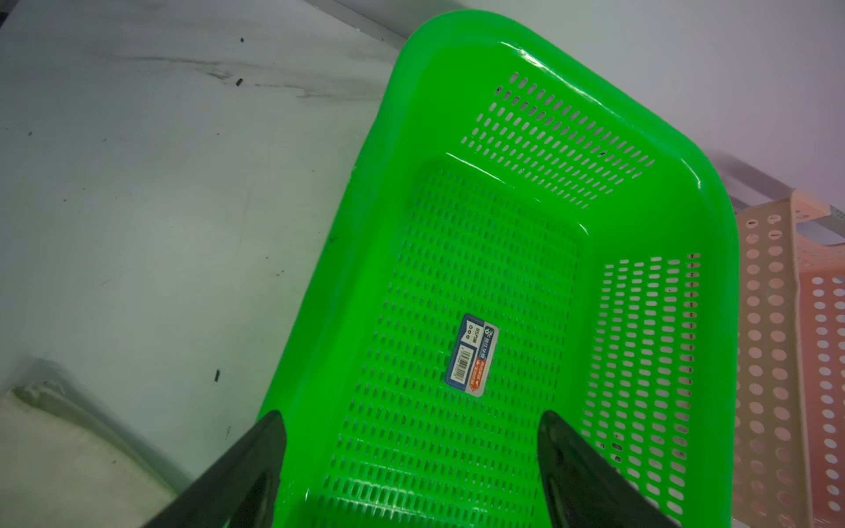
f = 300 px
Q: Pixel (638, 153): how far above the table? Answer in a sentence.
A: It's 0.086 meters up.
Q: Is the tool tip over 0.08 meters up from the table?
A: yes
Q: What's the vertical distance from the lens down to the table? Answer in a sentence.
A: The camera is at 0.228 meters.
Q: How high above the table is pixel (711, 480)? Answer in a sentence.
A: It's 0.097 meters up.
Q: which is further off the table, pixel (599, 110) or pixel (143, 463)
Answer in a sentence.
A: Pixel (599, 110) is higher.
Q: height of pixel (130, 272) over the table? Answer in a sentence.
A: It's 0.000 meters up.
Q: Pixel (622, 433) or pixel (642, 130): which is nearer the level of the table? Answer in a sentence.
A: Pixel (622, 433) is lower.
